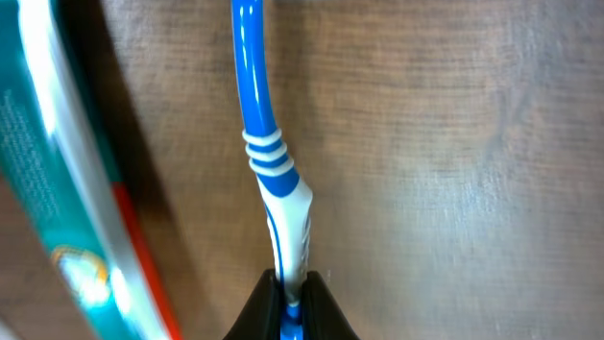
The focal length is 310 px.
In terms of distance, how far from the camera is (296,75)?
0.070 m

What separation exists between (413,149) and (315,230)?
1.45 inches

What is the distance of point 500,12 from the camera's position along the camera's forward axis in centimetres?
6.2

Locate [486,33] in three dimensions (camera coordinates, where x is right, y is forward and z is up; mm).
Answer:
(38, 65, 28)

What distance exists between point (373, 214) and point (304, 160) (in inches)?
1.05

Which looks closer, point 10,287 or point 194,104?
point 194,104

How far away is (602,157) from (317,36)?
78 mm

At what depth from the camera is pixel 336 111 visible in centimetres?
7.4

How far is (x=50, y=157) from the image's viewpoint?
66 millimetres

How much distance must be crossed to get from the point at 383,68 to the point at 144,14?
52 millimetres

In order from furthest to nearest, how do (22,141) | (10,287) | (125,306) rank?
(10,287)
(125,306)
(22,141)

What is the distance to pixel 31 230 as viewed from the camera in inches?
3.78

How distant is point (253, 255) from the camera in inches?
3.95

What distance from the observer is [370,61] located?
0.223 ft

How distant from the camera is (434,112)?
74 millimetres

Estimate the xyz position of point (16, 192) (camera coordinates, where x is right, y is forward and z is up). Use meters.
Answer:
(-0.065, 0.070, -0.005)

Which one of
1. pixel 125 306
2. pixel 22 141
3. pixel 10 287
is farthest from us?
pixel 10 287

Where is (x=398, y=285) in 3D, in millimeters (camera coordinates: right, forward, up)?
(33, 107, -40)

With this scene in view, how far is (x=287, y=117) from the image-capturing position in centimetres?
7.5

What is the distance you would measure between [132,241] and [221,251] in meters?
0.026

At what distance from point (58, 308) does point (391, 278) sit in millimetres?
126

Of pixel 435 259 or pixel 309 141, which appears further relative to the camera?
pixel 435 259

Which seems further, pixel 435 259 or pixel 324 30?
pixel 435 259
